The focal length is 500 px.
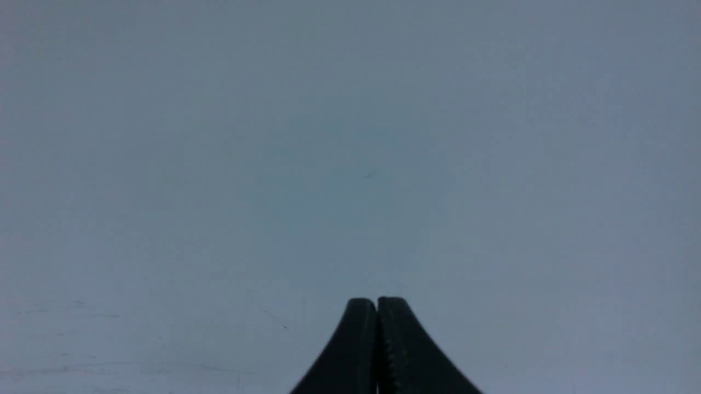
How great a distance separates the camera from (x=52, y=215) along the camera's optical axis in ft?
1.040

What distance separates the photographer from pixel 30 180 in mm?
316

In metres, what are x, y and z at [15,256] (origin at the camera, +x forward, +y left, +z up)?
(0.322, 0.223, -0.033)

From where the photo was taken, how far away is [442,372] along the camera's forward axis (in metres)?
0.080

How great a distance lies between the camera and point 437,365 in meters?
0.082

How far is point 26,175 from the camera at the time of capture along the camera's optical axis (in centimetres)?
31.5

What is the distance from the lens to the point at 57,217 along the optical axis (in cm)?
31.7

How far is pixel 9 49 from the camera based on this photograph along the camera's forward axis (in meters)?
0.308

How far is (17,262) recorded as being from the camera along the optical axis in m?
0.323

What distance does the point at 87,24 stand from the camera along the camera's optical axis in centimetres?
30.4
